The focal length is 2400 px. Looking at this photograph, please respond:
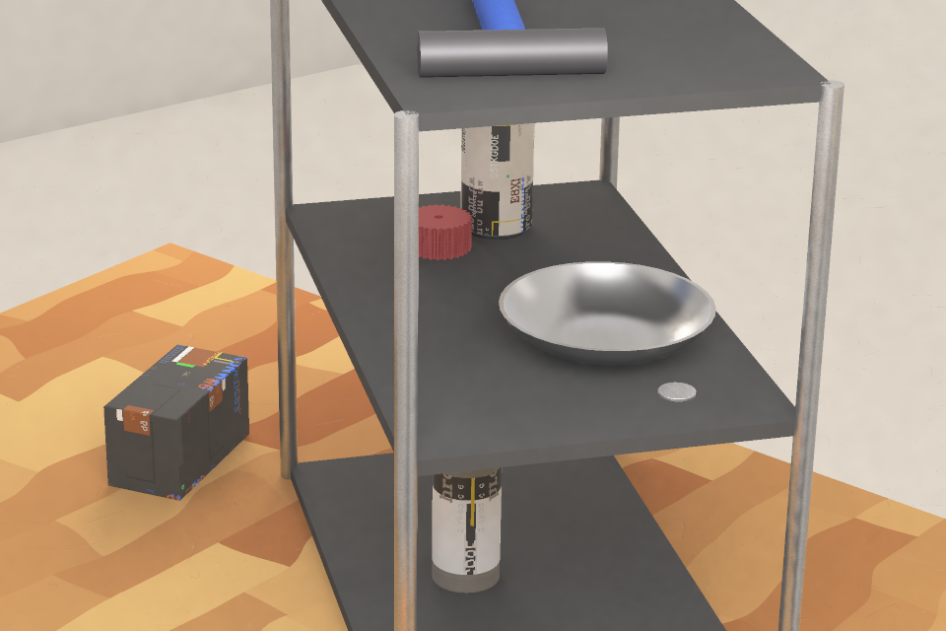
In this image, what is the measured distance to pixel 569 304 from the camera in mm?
1639

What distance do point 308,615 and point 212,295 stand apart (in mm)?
573

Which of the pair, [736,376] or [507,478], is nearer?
[736,376]

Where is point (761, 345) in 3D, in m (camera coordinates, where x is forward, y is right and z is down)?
(4.306, 0.517, 0.054)

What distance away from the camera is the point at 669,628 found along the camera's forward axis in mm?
1695

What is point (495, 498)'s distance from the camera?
5.626 ft

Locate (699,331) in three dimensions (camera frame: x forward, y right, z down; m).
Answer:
(1.554, 0.146, 0.011)

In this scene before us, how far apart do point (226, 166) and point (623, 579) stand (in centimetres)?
342.2

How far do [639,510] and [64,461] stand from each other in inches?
18.29

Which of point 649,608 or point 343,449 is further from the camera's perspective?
point 343,449

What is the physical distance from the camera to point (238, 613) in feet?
5.661

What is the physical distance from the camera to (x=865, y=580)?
1.780 m

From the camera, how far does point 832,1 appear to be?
6212mm

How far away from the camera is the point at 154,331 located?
2.158 metres

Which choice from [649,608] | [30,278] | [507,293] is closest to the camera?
[507,293]

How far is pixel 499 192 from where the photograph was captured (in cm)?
174.3

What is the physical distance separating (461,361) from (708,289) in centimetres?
298.9
